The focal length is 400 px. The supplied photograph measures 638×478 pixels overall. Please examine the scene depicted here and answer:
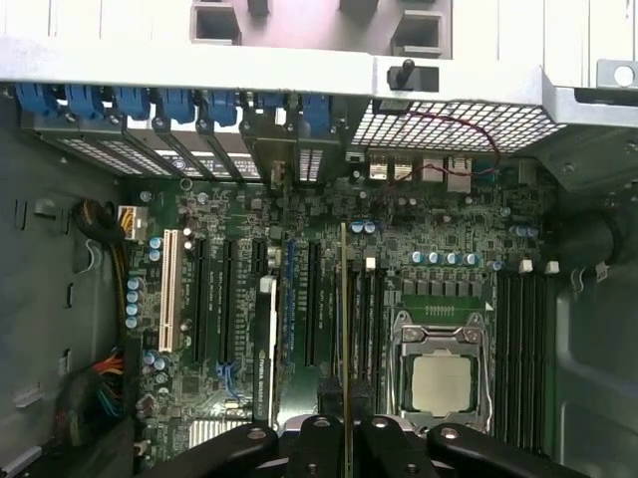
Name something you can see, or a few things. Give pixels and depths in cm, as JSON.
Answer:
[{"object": "processor socket", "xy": [441, 378], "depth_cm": 28.8}]

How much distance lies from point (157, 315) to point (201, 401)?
0.07m

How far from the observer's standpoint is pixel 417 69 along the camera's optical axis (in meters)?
0.15

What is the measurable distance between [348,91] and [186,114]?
76 mm

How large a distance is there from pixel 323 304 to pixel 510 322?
0.14 metres

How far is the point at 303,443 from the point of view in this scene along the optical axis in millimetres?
102

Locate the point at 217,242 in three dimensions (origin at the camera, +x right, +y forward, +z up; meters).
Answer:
(-0.073, 0.291, 0.002)

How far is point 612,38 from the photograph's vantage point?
1.083 ft

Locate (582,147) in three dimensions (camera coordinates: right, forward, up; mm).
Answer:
(150, 221, 55)

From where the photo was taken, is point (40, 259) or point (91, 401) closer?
point (40, 259)

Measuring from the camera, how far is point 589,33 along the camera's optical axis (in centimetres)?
33.0

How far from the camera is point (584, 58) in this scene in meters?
0.33

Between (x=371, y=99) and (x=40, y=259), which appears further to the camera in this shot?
(x=40, y=259)

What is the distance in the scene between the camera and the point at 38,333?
0.20 m

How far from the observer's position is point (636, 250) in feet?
0.76

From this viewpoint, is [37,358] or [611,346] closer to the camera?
[37,358]

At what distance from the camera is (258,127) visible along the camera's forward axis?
0.18 meters

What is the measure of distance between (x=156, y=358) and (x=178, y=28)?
25.6 cm
